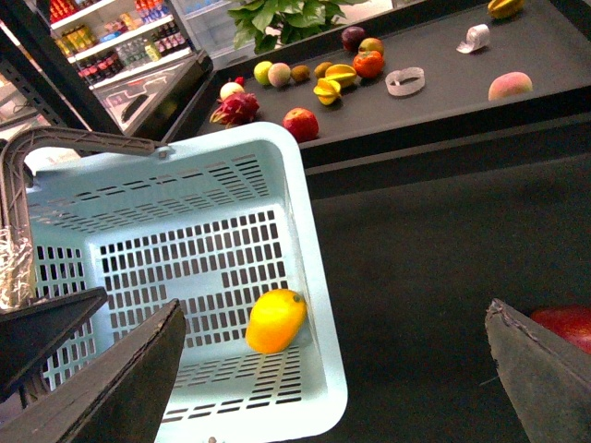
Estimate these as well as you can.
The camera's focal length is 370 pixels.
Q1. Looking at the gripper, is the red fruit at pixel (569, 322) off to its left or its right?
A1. right

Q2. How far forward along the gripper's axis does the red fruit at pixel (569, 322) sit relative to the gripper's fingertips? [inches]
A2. around 9 inches

